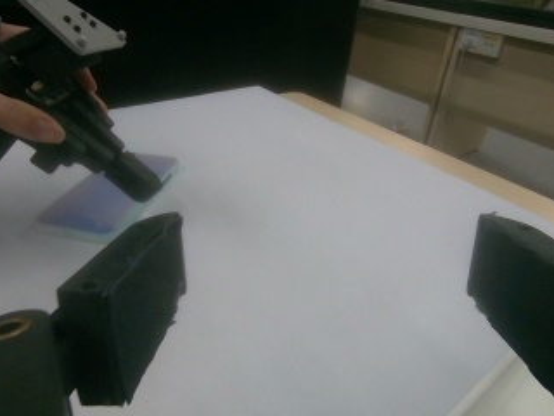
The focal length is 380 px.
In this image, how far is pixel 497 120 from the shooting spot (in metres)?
1.53

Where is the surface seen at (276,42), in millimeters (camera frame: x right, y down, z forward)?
(-2, -641, 1458)

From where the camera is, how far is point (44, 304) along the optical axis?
0.846 feet

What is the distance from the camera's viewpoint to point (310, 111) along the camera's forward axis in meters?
0.61

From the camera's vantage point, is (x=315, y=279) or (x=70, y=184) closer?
(x=315, y=279)

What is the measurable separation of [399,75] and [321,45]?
0.54 metres

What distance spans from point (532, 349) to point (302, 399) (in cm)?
15.9

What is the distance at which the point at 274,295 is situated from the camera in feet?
0.90

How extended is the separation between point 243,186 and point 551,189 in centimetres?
197.8

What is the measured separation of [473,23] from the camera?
1457mm

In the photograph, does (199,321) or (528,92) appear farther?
(528,92)

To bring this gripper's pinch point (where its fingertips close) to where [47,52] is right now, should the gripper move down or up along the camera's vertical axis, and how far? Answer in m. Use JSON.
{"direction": "up", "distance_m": 0.104}

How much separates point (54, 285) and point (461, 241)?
1.102 ft

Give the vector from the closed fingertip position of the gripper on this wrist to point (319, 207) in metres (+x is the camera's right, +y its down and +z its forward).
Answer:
(0.029, -0.008, 0.265)

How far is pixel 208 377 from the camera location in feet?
0.71

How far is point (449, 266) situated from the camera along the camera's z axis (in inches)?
12.23

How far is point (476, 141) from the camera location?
2080 mm

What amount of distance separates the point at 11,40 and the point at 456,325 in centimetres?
34.9

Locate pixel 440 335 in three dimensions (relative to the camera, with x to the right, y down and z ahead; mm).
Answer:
(111, 86, 249)

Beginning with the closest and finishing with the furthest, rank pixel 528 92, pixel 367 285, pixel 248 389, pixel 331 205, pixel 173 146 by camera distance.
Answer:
pixel 248 389
pixel 367 285
pixel 331 205
pixel 173 146
pixel 528 92

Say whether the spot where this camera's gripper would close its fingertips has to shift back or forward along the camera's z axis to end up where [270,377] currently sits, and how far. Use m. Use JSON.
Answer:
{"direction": "forward", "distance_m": 0.107}

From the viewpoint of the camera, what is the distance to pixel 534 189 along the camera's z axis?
1787 mm

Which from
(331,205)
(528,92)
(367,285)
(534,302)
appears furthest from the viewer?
(528,92)

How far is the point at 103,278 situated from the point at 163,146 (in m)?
0.43

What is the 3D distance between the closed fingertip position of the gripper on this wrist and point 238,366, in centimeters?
14.7

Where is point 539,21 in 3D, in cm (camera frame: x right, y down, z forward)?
(64.6, -45.9, 89.1)

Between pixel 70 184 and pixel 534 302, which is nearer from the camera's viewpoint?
pixel 534 302
